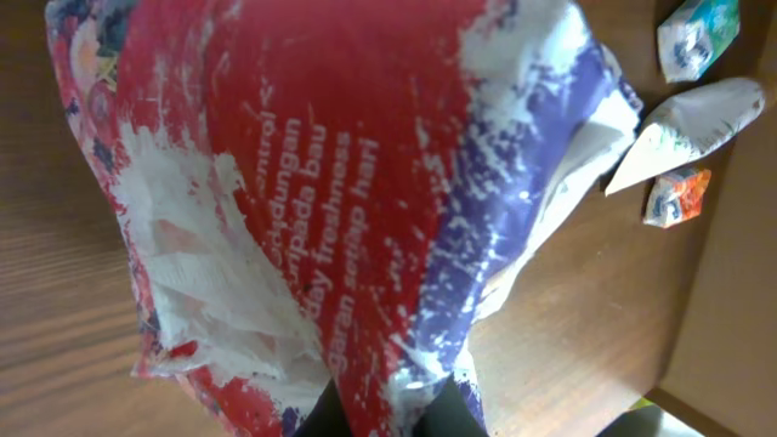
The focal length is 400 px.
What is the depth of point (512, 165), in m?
0.053
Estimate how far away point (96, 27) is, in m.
0.094
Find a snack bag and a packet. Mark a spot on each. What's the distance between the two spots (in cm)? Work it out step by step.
Snack bag: at (346, 151), depth ≈ 6.0 cm
Packet: at (697, 32), depth ≈ 32.0 cm
Gap across the image ≈ 29.8 cm
Depth gap = 32.0 - 6.0 = 26.0 cm
Straight-line distance = sqrt(gap across the image^2 + depth gap^2) = sqrt(29.8^2 + 26.0^2) = 39.5 cm
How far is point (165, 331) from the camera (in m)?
0.108
